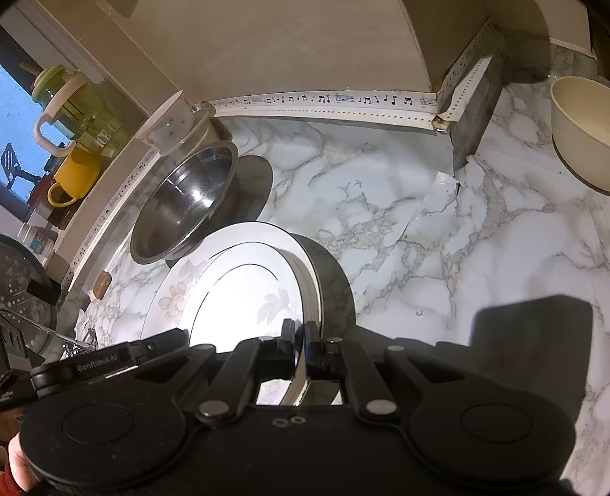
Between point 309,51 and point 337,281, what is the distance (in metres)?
0.207

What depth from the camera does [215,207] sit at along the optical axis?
10.86 inches

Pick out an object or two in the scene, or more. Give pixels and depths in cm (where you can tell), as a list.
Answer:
- cream bowl (579,129)
- green jug (64,102)
- yellow mug (72,179): 39.4 cm
- plates (244,293): 21.7 cm

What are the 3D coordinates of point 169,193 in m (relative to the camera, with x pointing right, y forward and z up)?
(-0.197, 0.394, 0.099)

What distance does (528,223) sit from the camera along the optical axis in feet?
0.535

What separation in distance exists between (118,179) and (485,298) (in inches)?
23.38

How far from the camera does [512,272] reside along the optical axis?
0.157 m

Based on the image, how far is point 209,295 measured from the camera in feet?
0.817

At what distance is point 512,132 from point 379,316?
228mm

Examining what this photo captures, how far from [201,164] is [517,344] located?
418 millimetres

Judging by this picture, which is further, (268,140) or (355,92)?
(268,140)

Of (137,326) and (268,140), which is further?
(268,140)

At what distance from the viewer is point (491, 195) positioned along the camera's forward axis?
0.624 feet

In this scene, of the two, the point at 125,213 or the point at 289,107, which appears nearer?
the point at 289,107

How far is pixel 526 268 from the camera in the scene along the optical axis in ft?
0.497

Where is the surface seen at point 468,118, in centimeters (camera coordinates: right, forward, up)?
(14.4, 18.8, 11.9)

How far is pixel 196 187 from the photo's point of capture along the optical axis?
39.6cm

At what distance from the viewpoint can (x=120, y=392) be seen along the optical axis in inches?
2.11
